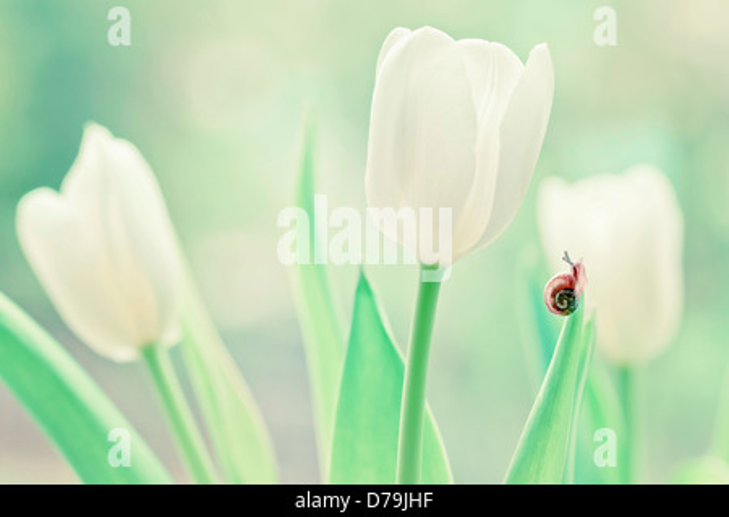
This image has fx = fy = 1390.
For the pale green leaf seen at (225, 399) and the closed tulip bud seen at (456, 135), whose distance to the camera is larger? the pale green leaf
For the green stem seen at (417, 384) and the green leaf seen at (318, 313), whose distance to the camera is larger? the green leaf
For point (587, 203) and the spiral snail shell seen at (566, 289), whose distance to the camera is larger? point (587, 203)
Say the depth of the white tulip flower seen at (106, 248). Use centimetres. 36.3 centimetres
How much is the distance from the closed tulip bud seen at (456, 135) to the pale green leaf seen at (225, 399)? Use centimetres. 13.3 centimetres
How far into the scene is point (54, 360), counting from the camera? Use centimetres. 36.2 centimetres
